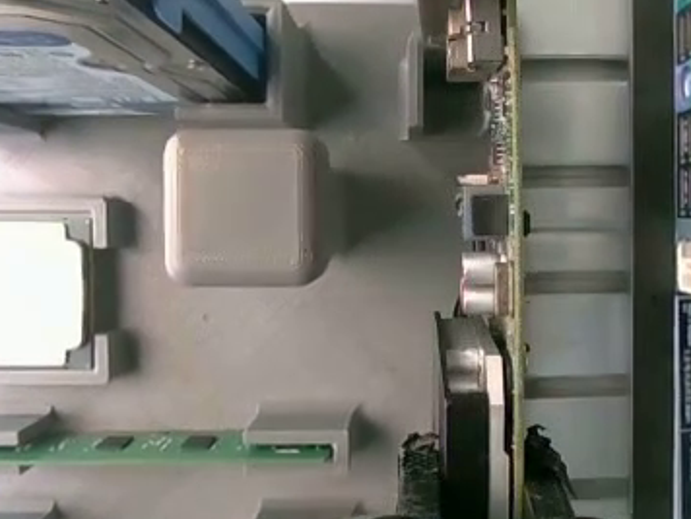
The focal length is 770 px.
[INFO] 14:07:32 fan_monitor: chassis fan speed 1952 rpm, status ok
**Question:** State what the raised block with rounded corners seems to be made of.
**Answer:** It seems to be made of grey plastic.

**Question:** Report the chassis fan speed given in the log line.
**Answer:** The chassis fan speed is 1952 rpm.

**Question:** Distance from camera: which is greater, pixel 253,98 or the spot seen at 493,350?
**Answer:** pixel 253,98

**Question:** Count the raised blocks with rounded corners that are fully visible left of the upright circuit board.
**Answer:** There is one raised block with rounded corners.

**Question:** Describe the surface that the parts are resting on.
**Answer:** A grey molded tray

